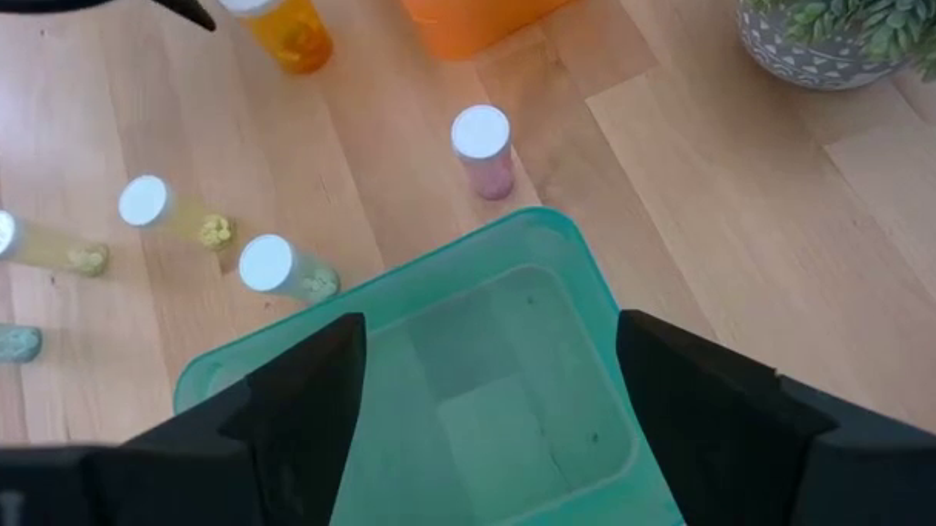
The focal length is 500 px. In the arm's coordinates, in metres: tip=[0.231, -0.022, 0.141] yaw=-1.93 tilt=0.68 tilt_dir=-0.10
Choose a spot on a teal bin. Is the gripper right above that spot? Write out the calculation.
Teal bin: pixel (499, 440)
Where the gripper would land: (529, 371)
Offset right in the picture ≈ -0.016 m
Offset up in the picture ≈ -0.033 m
Picture right, in the arm's axes = (cos(yaw), sin(yaw)) = (cos(-1.93), sin(-1.93)) = (-0.352, -0.936)
Picture up, in the arm's axes = (-sin(yaw), cos(yaw)) = (0.936, -0.352)
Move = offset right × picture right + offset up × picture up = -0.016 × (-0.352, -0.936) + (-0.033) × (0.936, -0.352) = (-0.025, 0.027) m
Goal = tip + move = (0.231, -0.022) + (-0.025, 0.027) = (0.206, 0.005) m
Length of the move = √((-0.025)² + 0.027²) = 0.037 m
Lined up (within 0.02 m)? 0.037 ≥ 0.02, so no
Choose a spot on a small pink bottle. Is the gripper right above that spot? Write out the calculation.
Small pink bottle: pixel (482, 128)
Where the gripper would land: (529, 371)
Offset right in the picture ≈ -0.014 m
Offset up in the picture ≈ 0.103 m
Picture right, in the arm's axes = (cos(yaw), sin(yaw)) = (cos(-1.93), sin(-1.93)) = (-0.352, -0.936)
Picture up, in the arm's axes = (-sin(yaw), cos(yaw)) = (0.936, -0.352)
Move = offset right × picture right + offset up × picture up = -0.014 × (-0.352, -0.936) + 0.103 × (0.936, -0.352) = (0.101, -0.023) m
Goal = tip + move = (0.231, -0.022) + (0.101, -0.023) = (0.332, -0.045) m
Length of the move = √(0.101² + (-0.023)²) = 0.104 m
Lined up (within 0.02 m)? 0.104 ≥ 0.02, so no
